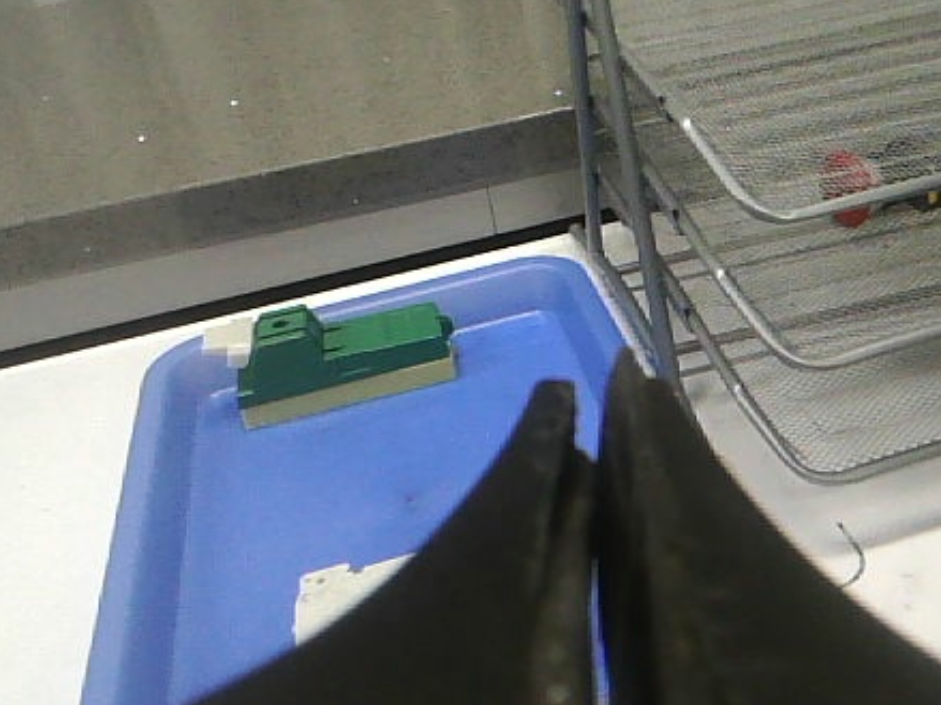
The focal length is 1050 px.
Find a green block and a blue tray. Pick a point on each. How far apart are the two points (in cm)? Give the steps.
Green block: pixel (311, 367), depth ~ 58.4 cm
Blue tray: pixel (230, 508), depth ~ 53.3 cm
Gap in the image plane ~ 6.9 cm
Depth gap = 58.4 - 53.3 = 5.1 cm
Distance = sqrt(gap in the image plane**2 + depth gap**2) = sqrt(6.9**2 + 5.1**2) = 8.6 cm
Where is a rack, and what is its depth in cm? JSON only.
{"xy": [811, 88], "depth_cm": 53.7}
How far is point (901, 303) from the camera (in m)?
0.591
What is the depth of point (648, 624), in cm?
7.4
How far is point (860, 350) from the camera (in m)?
0.421
